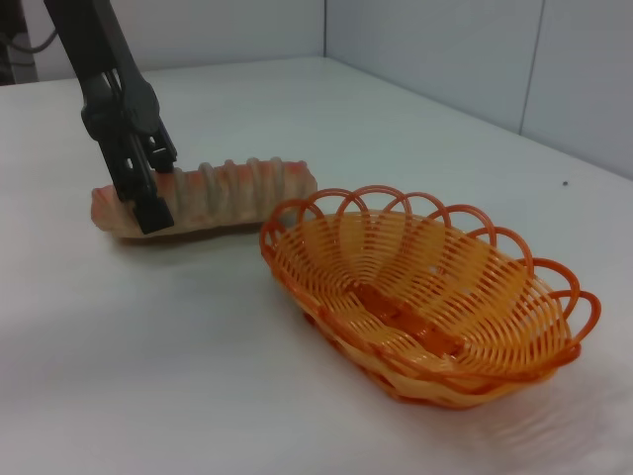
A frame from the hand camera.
Compute the depth of pixel <615, 450> in camera coordinates. Report lengths in mm.
249
nearer the camera? pixel <80, 67> or pixel <460, 414>
pixel <460, 414>
Give me the range from the camera to pixel <249, 299>. Report lengths in mm.
344
Give me the depth of pixel <441, 27>. Report lengths in mm.
692
Which of pixel <250, 120> and pixel <582, 444> is the camera farther from?
pixel <250, 120>
Next, the distance between pixel <460, 414> and pixel <582, 444>. Report lengths in mm.
50
